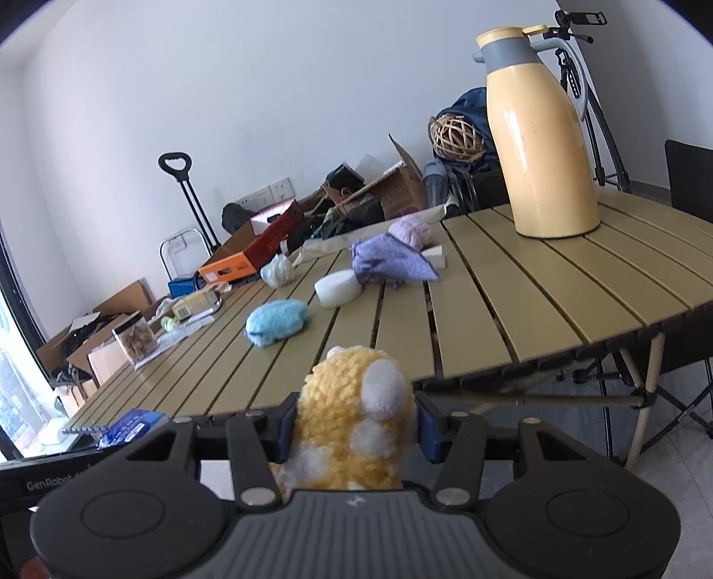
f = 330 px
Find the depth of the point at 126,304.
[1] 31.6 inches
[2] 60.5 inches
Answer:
[2] 60.5 inches
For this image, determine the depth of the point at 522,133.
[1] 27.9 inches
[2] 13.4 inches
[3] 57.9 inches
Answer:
[2] 13.4 inches
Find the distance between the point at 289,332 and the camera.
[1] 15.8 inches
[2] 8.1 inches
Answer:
[1] 15.8 inches
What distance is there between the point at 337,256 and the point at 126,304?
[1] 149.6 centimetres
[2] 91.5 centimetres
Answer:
[1] 149.6 centimetres
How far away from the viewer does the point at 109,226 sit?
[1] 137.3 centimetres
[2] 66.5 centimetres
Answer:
[1] 137.3 centimetres
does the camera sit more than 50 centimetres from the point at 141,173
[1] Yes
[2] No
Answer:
[1] Yes
